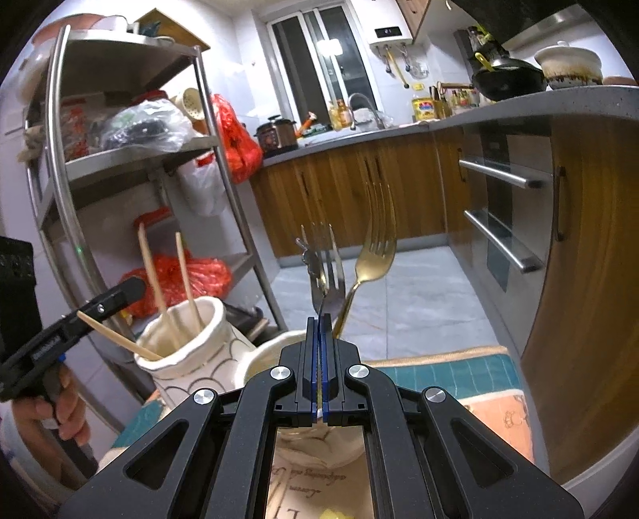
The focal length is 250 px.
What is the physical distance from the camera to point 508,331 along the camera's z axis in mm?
612

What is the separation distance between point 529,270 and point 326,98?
2008 millimetres

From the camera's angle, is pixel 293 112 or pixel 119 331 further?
pixel 293 112

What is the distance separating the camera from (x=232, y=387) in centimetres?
14.2

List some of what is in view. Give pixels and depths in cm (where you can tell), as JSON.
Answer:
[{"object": "silver metal fork", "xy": [328, 276]}, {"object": "gold metal fork", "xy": [374, 256], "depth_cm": 14.9}, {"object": "patterned cloth-covered table", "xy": [459, 373], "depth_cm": 19.2}]

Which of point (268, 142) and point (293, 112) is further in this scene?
point (293, 112)

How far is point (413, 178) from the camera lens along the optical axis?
1322 mm

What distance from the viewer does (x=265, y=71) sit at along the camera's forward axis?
1.500 metres

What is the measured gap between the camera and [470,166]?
675 mm

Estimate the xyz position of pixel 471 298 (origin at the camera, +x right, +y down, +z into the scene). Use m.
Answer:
(0.702, 0.161, 0.984)

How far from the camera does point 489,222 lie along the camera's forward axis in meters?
0.703

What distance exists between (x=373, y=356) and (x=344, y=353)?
87.5cm

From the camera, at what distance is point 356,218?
1.519 m

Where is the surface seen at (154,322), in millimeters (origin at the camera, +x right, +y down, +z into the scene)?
(-139, 49, 168)

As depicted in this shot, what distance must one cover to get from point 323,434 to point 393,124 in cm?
197.1

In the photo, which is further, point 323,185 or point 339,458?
point 323,185

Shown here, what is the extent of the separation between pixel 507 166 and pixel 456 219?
71.7cm

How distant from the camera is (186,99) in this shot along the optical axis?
3.011 feet
